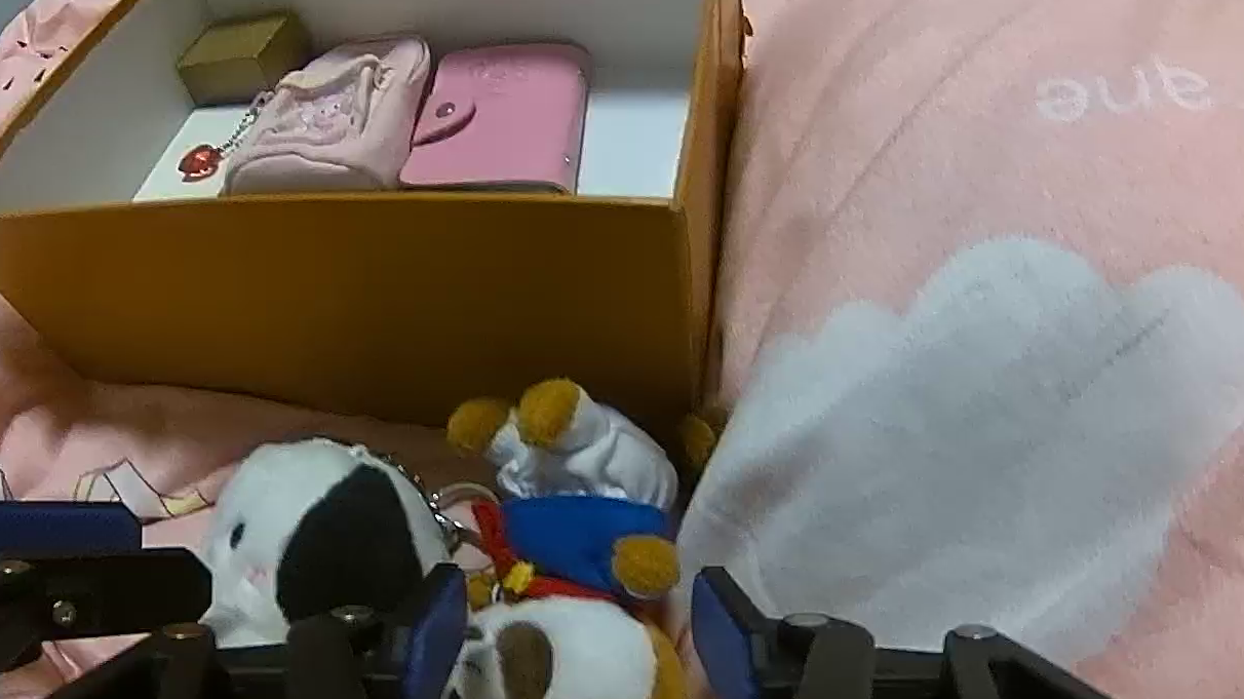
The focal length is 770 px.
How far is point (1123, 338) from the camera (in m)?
0.120
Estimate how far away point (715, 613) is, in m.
0.116
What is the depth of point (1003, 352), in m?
0.139
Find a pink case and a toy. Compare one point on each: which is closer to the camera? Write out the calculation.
Pink case: at (500, 122), depth ≈ 33.3 cm
Toy: at (591, 489), depth ≈ 19.0 cm
Comparison: 19.0 < 33.3
Closer to the camera: toy
